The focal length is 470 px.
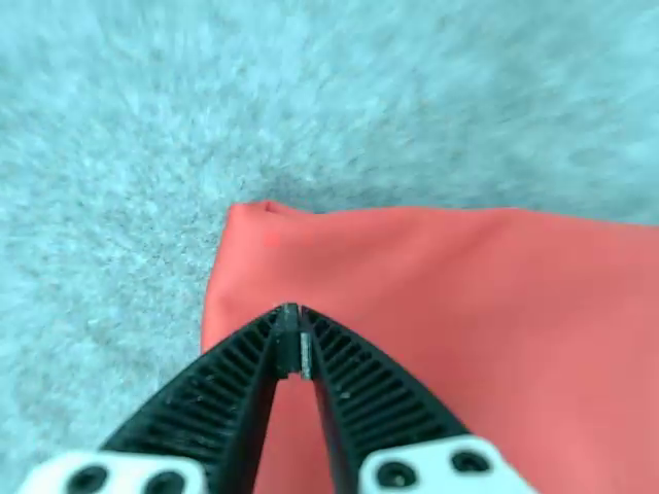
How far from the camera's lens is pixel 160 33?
5.41 inches

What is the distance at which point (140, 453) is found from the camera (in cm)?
8.0

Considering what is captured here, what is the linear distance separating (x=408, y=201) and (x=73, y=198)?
0.11m

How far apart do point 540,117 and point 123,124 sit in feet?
0.45

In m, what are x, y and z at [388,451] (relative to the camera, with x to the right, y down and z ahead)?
(0.012, 0.034, 0.077)

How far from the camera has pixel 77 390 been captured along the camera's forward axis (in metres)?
0.15

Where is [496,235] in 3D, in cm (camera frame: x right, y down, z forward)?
(6.2, -0.3, 16.2)

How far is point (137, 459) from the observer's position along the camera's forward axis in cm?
7.5

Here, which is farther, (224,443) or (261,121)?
(261,121)

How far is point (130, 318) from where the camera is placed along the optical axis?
158mm

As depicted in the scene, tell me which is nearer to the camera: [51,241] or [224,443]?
[224,443]

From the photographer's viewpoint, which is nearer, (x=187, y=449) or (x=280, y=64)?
(x=187, y=449)

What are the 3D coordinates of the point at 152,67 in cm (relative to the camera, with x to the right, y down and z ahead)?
(-4.9, -5.2, 13.9)

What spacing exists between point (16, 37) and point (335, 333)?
0.12 m

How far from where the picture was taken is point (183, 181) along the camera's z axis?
0.15m

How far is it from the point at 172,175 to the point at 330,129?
5.2 cm

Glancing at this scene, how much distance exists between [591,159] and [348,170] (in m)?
0.09

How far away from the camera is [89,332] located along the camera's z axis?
0.507 feet

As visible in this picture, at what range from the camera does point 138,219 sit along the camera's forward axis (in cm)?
15.3

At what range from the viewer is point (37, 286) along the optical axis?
0.476 ft

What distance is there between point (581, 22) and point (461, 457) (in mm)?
147
